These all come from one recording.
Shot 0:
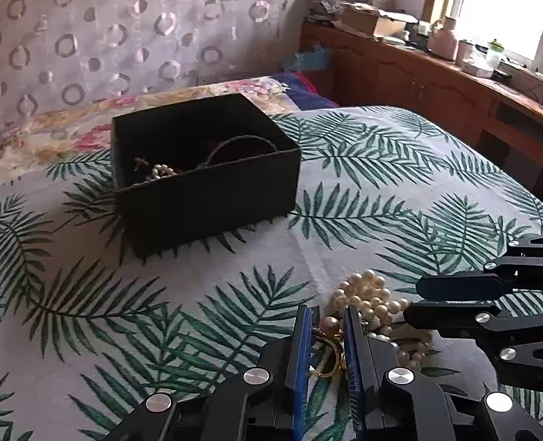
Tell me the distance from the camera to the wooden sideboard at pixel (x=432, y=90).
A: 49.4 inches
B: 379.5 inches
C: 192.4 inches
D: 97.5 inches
A
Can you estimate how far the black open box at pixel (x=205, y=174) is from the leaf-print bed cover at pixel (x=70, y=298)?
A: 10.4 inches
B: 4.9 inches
B
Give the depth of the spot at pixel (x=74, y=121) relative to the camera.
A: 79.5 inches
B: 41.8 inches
B
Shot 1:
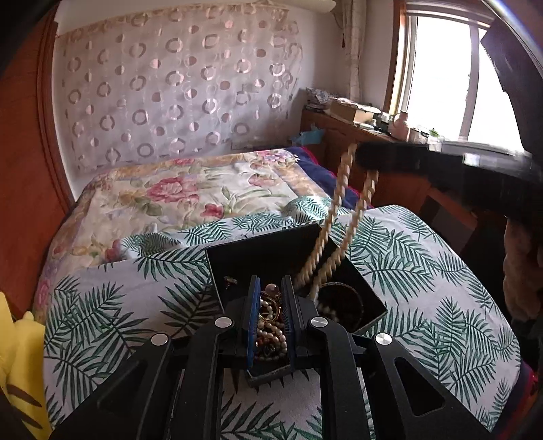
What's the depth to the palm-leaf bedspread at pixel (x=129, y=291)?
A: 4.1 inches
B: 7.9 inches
B
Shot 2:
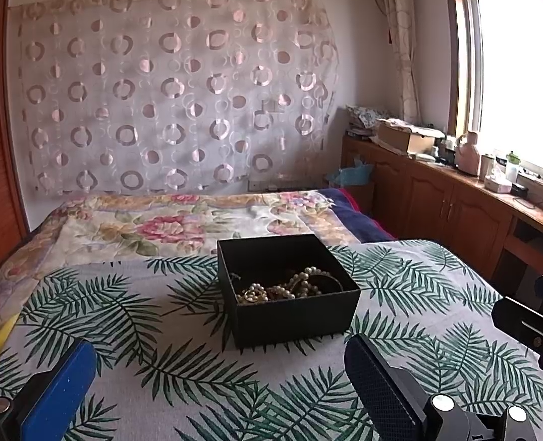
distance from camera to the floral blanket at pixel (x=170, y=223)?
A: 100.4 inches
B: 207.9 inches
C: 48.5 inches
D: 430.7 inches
C
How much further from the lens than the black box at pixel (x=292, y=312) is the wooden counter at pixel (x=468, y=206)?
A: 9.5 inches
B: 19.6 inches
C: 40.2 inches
C
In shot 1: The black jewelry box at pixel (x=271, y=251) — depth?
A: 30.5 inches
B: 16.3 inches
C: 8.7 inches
C
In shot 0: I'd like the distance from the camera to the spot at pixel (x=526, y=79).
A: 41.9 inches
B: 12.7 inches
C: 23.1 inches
A
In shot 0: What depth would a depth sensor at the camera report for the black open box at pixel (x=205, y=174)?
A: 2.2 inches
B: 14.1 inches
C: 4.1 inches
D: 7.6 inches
D
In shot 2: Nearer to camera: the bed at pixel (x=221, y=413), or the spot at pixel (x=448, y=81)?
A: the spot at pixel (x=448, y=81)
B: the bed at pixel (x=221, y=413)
B
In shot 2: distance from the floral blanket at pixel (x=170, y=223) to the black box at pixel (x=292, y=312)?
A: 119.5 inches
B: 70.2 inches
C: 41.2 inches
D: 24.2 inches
C
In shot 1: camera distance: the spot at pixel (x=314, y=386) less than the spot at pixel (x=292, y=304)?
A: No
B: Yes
A
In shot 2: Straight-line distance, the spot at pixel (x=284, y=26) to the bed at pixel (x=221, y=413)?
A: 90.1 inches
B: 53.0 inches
A
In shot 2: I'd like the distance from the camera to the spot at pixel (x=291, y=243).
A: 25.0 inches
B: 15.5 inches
B
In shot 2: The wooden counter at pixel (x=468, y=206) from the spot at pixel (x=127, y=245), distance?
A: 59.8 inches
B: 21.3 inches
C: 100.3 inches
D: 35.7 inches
A
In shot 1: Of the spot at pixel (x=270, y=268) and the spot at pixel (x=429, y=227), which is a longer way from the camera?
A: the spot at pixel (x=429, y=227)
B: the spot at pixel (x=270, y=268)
A
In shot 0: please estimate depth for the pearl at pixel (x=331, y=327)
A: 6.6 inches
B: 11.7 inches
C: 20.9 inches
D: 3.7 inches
A
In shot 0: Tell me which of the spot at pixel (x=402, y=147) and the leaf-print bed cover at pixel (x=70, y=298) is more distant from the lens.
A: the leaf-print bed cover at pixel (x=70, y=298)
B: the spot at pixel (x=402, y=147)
B
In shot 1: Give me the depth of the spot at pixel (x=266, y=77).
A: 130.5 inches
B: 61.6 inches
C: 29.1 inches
B
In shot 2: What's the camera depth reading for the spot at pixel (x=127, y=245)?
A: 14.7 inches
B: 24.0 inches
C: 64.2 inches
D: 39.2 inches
D
